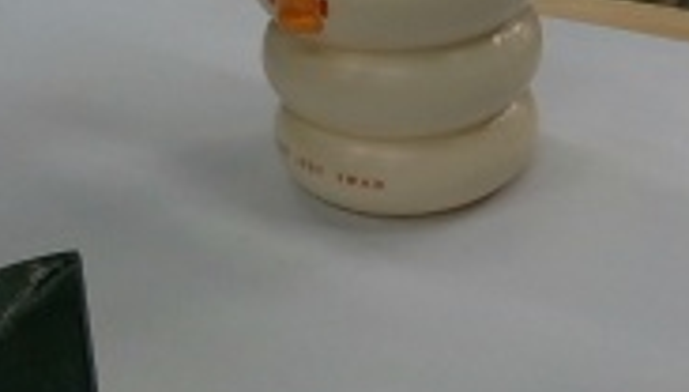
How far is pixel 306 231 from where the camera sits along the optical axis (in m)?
0.301

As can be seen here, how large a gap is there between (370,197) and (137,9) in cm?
28.4

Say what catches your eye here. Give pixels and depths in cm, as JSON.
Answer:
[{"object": "cream ribbed cup", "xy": [400, 43], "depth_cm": 26.3}]

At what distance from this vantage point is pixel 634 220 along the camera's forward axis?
28.8cm

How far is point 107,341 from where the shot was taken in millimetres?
262

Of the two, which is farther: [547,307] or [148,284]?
[148,284]

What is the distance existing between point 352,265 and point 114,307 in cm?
8.0

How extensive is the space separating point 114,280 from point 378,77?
115 mm

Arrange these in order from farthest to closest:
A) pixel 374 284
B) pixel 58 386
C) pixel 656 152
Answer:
pixel 656 152 → pixel 374 284 → pixel 58 386

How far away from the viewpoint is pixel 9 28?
19.92 inches

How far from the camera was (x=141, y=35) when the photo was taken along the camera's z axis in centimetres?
47.8

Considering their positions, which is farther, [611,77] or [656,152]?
[611,77]

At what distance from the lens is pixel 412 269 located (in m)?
0.277

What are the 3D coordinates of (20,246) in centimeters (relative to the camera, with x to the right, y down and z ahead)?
(-11.9, 1.9, 31.1)

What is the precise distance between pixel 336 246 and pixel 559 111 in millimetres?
132

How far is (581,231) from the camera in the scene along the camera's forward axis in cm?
28.6

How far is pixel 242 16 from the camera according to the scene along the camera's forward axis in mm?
489

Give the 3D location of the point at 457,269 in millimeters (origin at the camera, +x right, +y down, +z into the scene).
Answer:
(39, 25, 275)
